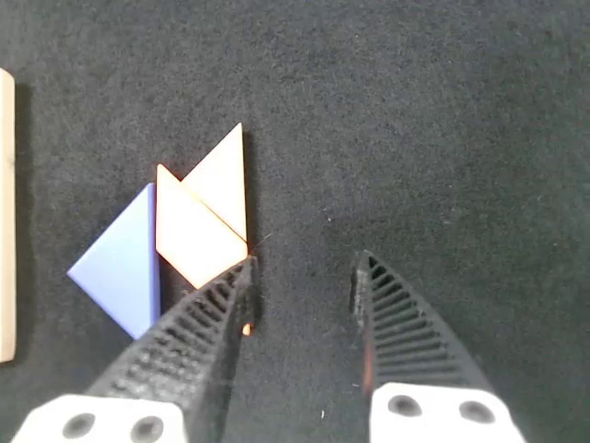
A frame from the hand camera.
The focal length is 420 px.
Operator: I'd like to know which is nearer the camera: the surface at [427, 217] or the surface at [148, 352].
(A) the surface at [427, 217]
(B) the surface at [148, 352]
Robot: B
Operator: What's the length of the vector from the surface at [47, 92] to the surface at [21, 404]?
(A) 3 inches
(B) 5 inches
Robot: B
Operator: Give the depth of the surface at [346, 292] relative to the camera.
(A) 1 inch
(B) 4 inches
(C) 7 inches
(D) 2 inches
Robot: C
